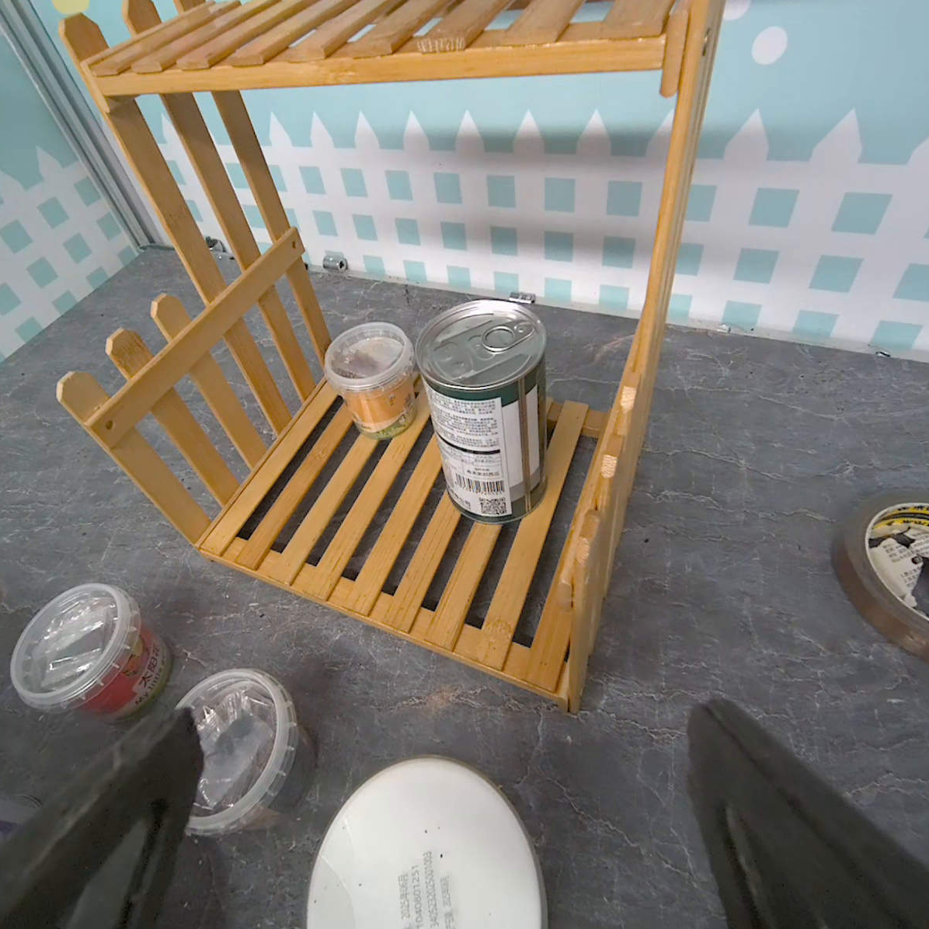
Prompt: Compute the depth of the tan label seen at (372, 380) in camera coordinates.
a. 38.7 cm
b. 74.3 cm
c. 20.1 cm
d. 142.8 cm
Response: a

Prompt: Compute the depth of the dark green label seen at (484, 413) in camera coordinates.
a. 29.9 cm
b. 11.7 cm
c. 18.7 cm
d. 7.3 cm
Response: a

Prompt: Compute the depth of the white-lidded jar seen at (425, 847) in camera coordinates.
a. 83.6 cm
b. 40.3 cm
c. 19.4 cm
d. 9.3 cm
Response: c

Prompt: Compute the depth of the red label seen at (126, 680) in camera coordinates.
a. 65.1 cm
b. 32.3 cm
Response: b

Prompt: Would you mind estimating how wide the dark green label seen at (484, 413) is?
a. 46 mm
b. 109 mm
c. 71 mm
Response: c

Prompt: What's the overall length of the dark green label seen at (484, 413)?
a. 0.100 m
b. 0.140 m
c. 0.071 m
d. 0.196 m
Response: b

